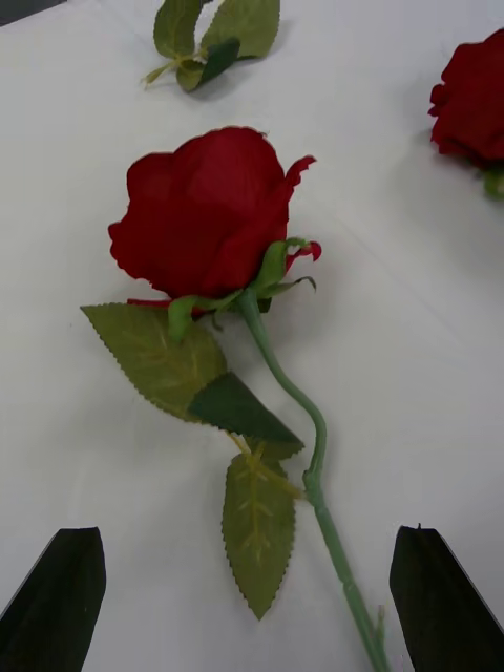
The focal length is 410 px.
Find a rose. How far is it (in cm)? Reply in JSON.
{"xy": [212, 215], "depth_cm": 14.3}
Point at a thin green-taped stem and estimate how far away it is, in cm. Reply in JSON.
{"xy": [373, 641], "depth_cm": 15.7}
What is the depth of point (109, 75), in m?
0.262
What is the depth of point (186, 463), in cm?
17.8
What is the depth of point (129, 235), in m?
0.150
